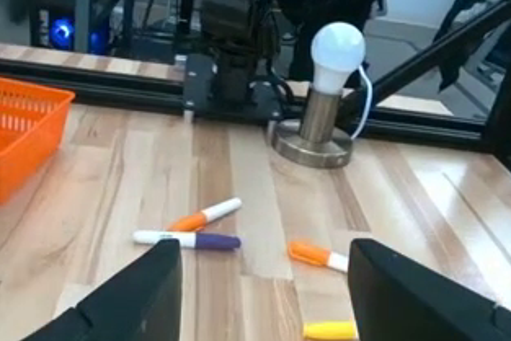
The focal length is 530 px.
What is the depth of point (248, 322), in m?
0.378
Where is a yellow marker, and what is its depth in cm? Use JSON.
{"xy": [337, 330], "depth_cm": 37.3}
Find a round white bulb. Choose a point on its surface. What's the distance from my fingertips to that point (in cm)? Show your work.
Where the fingertips would meet: pixel (271, 267), depth ≈ 11.0 cm
Round white bulb: pixel (340, 48), depth ≈ 55.8 cm
Forward = object depth - fingertip depth = 55.8 - 11.0 = 44.8 cm
Right of the fingertips ≈ 11.5 cm
Down from the fingertips ≈ -15.3 cm
Straight-line distance = sqrt(forward^2 + right^2 + down^2) = sqrt(44.8^2 + 11.5^2 + (-15.3)^2) = 48.7 cm
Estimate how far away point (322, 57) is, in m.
0.570
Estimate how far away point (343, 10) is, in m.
1.843
